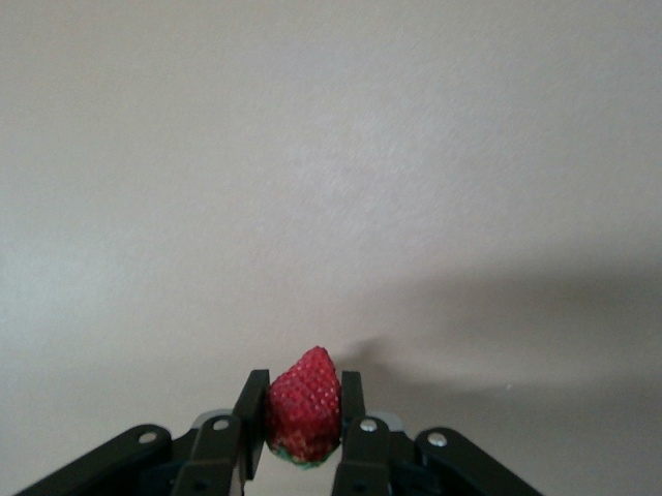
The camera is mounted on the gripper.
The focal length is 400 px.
**distance camera point (23, 437)
Report lengths in mm. Leave out the unit.**
249

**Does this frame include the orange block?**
no

